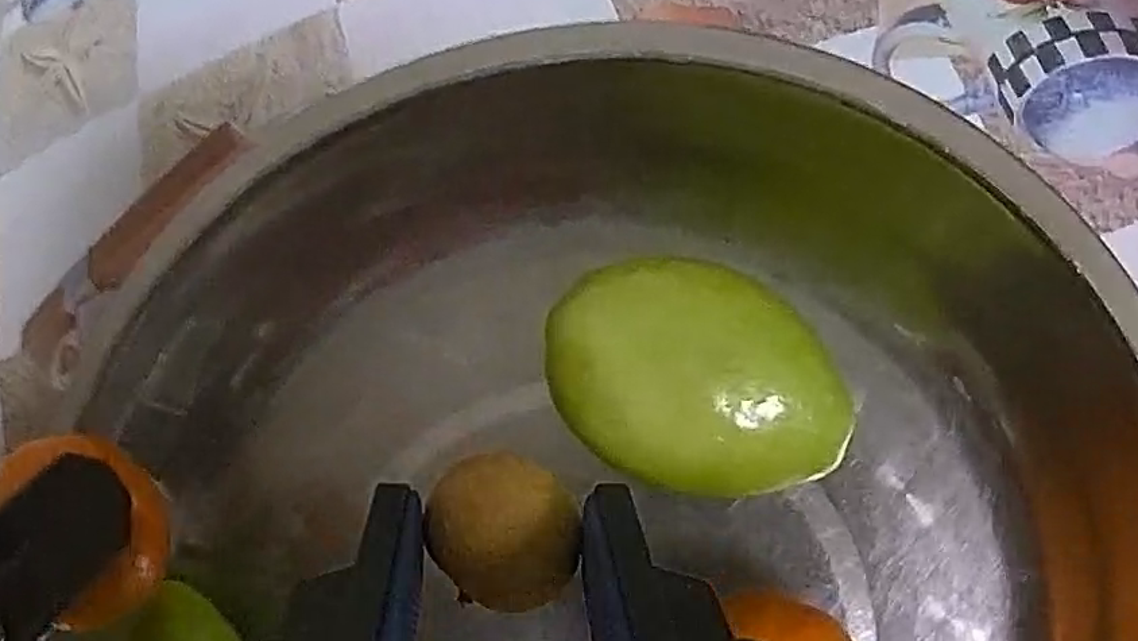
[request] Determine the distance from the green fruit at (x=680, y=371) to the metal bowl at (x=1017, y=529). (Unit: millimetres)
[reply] 75 millimetres.
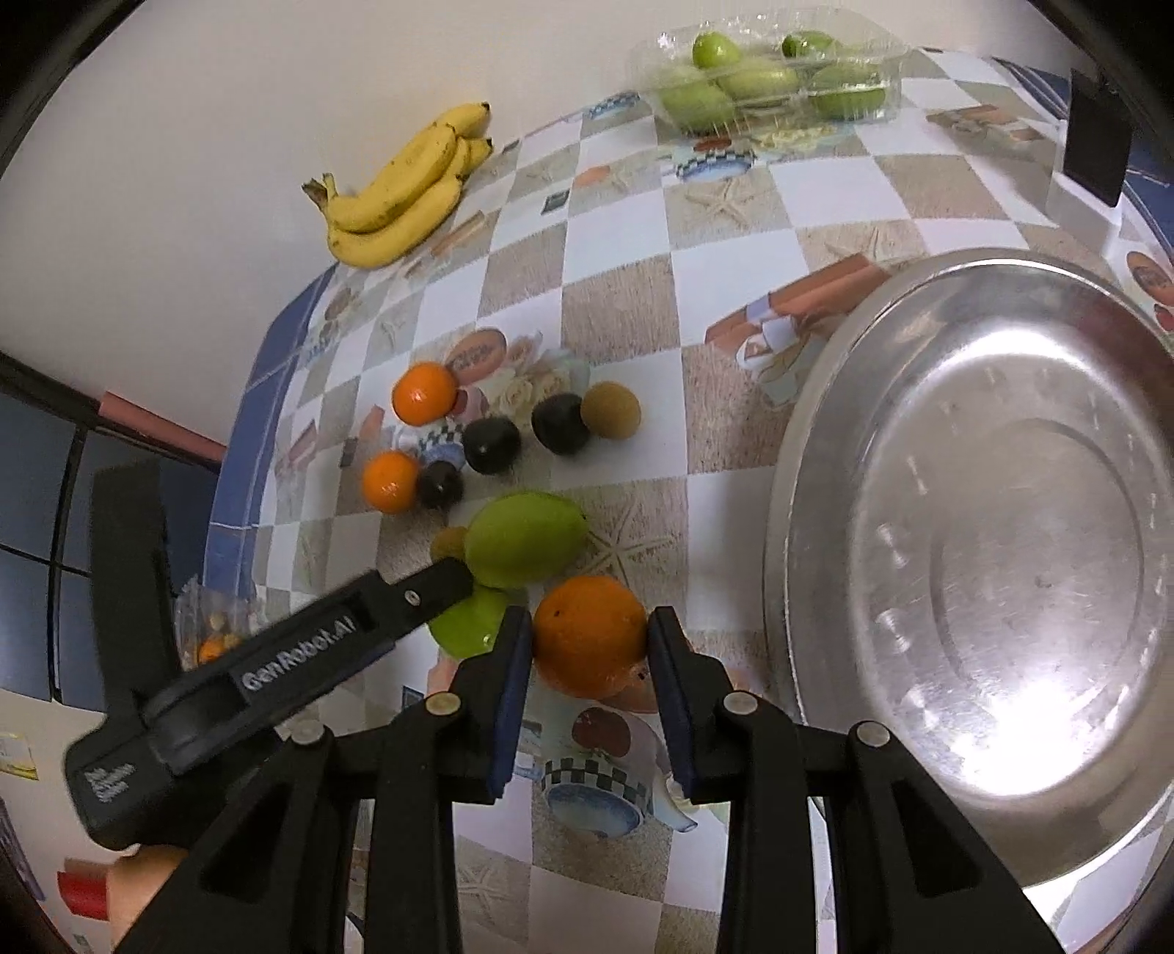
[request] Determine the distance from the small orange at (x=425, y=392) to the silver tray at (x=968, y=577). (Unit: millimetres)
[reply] 273 millimetres.
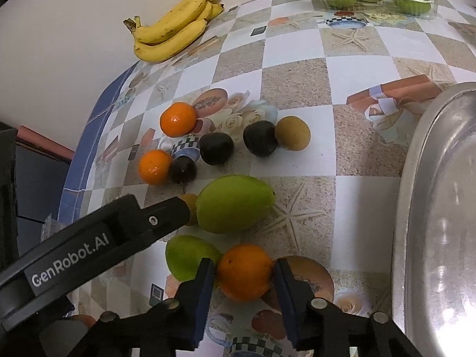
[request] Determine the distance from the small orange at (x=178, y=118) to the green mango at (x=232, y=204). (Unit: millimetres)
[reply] 120 millimetres.
